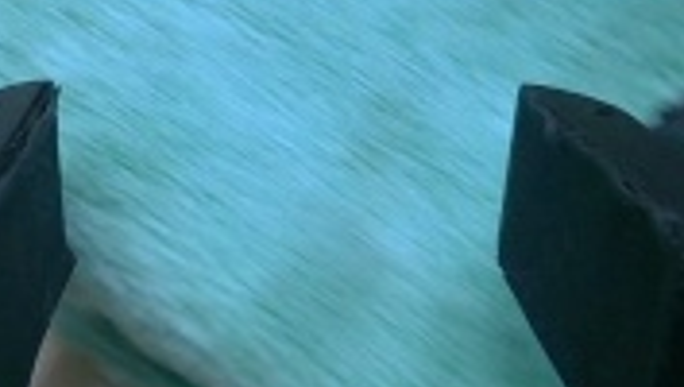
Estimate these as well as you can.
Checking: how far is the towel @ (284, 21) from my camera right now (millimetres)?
126 mm
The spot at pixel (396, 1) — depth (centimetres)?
13.6 cm
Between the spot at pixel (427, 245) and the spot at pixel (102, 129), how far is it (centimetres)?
4.5 cm
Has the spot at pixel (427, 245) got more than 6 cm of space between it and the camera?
yes
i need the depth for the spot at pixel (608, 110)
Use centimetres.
9.2 cm
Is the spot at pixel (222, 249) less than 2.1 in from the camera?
no
